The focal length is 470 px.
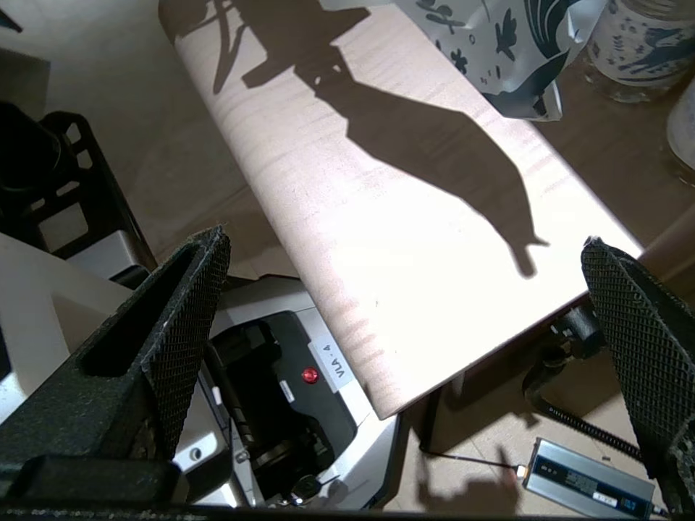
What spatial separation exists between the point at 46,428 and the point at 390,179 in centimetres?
32.1

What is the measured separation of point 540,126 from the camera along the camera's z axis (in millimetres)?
352

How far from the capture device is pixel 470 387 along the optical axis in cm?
106.3

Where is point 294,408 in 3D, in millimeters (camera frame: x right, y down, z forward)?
(-99, 280, 890)

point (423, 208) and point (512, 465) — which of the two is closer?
point (423, 208)

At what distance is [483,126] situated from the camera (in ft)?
1.187

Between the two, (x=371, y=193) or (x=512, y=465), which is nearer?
(x=371, y=193)

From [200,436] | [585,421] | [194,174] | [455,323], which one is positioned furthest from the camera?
[194,174]

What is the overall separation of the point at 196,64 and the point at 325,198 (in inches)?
8.32

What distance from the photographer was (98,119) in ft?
5.439

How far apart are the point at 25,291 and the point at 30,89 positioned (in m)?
1.915

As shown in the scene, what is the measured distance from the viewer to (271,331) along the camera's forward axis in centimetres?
95.2

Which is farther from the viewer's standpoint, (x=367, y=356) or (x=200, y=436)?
(x=200, y=436)

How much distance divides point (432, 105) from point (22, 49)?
2189 mm

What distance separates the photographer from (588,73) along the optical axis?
1.139 ft

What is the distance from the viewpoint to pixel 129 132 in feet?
5.250

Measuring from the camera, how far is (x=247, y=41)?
1.465 ft

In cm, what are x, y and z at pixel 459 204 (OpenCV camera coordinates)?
(8.5, -4.2, 34.8)

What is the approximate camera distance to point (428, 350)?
0.323m

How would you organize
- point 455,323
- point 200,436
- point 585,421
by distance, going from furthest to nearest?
point 585,421 > point 200,436 > point 455,323

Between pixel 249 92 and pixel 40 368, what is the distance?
0.275 m

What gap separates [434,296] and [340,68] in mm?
218

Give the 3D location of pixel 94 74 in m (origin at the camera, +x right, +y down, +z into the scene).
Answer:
(-0.927, -0.686, 1.754)
